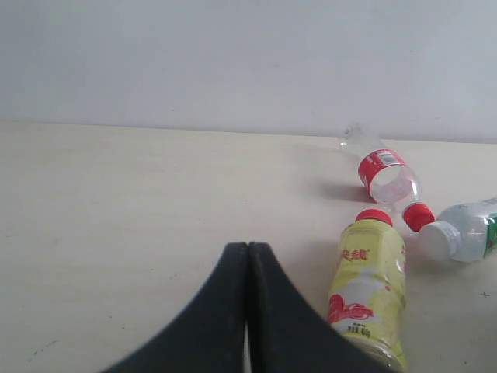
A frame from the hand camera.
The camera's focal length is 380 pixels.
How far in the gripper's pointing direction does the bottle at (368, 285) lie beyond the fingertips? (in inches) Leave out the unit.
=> 6.2
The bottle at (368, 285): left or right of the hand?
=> right
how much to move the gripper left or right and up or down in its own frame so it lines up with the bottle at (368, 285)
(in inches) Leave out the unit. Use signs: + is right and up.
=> 3.8, -4.9
